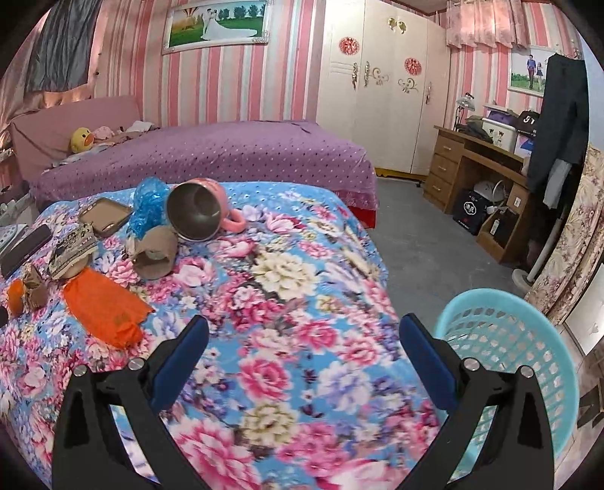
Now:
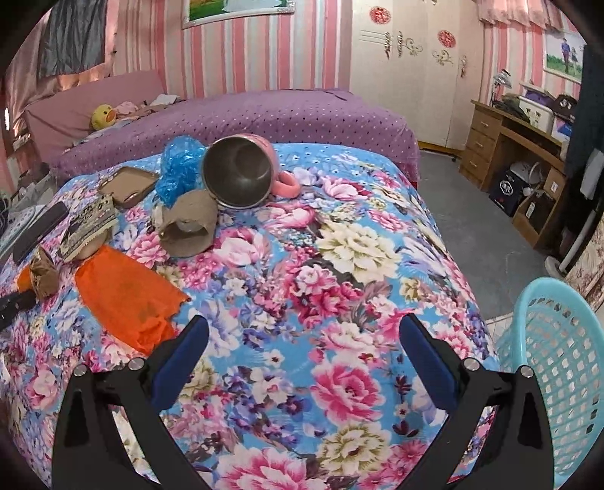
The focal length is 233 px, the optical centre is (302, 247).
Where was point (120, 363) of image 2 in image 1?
[100, 357]
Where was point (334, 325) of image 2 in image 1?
[259, 330]
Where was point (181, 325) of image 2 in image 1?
[147, 329]
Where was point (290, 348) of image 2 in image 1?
[224, 346]
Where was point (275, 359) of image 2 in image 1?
[213, 354]
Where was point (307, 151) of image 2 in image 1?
[257, 189]
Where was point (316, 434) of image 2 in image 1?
[239, 408]
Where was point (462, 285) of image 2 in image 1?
[378, 300]
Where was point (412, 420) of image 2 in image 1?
[318, 404]
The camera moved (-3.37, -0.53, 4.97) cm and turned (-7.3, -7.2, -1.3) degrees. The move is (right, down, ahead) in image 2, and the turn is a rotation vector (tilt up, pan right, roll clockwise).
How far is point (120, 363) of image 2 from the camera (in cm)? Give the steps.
Same point in image 1: (100, 357)
Lens distortion: too large to triangulate
Estimated depth ≈ 10.6 cm
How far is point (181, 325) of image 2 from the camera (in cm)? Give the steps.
Same point in image 1: (147, 329)
Lens distortion: too large to triangulate
Estimated depth ≈ 13.5 cm
